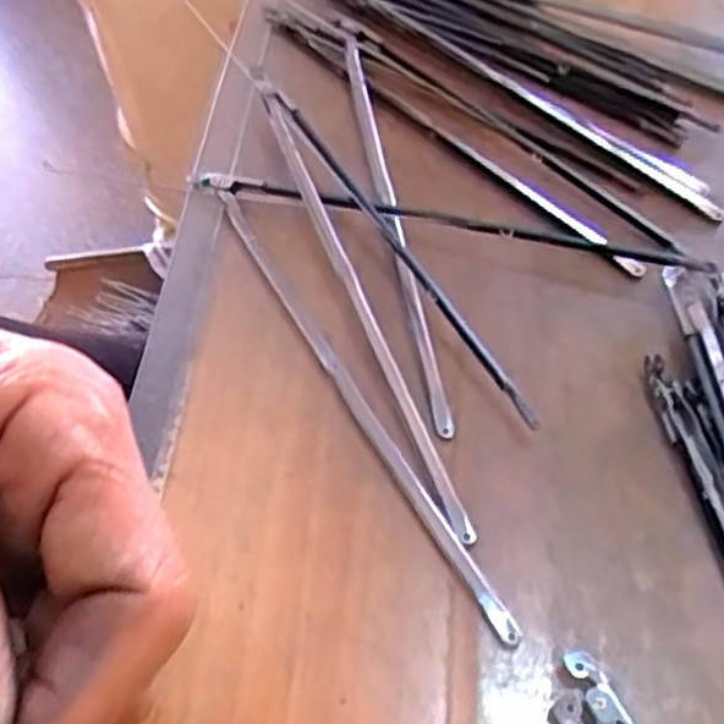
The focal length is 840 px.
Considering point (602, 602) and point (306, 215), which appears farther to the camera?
point (306, 215)

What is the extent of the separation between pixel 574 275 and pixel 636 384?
4.4 centimetres

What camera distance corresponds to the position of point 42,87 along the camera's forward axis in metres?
1.392

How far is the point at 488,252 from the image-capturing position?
0.275 m

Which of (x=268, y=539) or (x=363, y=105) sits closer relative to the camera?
(x=268, y=539)

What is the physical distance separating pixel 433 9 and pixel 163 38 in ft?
1.639

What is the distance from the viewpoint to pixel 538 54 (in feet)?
1.110

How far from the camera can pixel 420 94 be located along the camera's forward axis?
0.328m

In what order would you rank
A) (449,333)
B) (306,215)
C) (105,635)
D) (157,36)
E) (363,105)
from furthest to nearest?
(157,36) → (363,105) → (306,215) → (449,333) → (105,635)

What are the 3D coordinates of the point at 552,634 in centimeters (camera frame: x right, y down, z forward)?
(4.7, 6.7, 20.3)

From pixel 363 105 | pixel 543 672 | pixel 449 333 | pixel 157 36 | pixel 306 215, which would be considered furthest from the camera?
pixel 157 36

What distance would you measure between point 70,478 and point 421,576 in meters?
0.105

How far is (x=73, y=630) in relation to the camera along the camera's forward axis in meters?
0.131

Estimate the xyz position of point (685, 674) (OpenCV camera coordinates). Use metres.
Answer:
(0.077, 0.074, 0.197)

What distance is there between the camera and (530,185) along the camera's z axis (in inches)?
11.62

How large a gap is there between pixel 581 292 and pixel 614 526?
0.082 metres

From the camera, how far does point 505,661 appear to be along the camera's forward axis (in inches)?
7.87

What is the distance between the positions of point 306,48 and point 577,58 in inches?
4.17

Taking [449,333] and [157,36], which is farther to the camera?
[157,36]

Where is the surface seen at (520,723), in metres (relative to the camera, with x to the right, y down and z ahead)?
(0.037, 0.085, 0.192)

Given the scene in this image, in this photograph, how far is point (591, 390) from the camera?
25.0 cm

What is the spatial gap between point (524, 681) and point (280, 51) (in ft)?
0.885

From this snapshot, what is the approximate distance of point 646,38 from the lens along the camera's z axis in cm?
33.5
